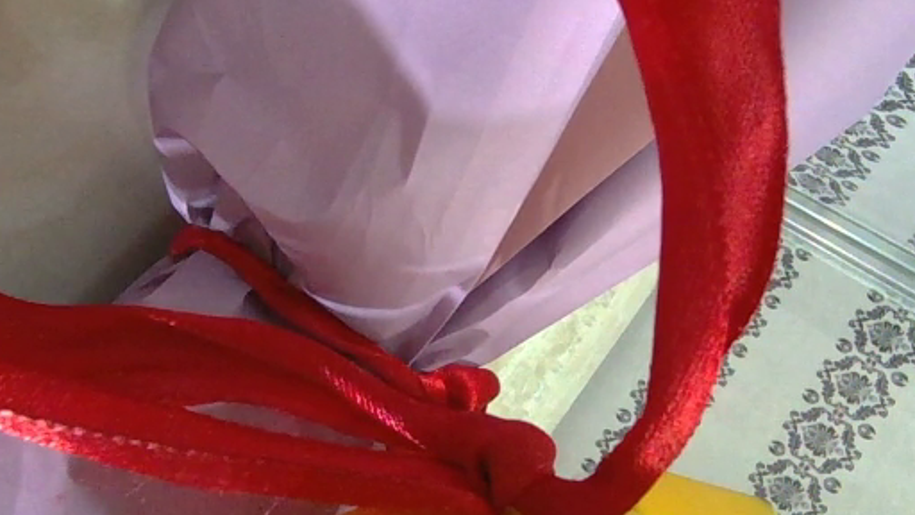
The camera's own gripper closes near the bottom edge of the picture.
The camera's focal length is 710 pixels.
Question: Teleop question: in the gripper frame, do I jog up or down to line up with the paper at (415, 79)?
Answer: up

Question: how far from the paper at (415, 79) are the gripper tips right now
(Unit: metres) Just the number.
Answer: 0.056

